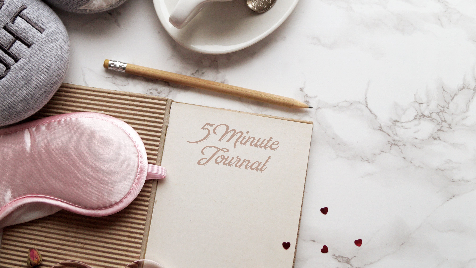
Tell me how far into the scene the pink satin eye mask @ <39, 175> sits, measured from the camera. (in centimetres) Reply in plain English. From the lens, the pink satin eye mask @ <39, 175> is about 42.7 cm away.
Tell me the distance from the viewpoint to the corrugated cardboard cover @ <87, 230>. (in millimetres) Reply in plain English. Looking through the camera, the corrugated cardboard cover @ <87, 230> is about 436 mm away.
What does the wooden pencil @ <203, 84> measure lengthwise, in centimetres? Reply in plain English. Measured end to end, the wooden pencil @ <203, 84> is approximately 19.2 cm.
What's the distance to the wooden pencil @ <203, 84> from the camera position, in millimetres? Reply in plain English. From the lens, the wooden pencil @ <203, 84> is about 441 mm away.
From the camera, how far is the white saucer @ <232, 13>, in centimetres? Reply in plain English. Looking through the camera, the white saucer @ <232, 13> is about 43.5 cm away.
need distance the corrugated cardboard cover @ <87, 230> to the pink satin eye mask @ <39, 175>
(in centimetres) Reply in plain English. The straight-line distance between the corrugated cardboard cover @ <87, 230> and the pink satin eye mask @ <39, 175> is 6.5 cm.
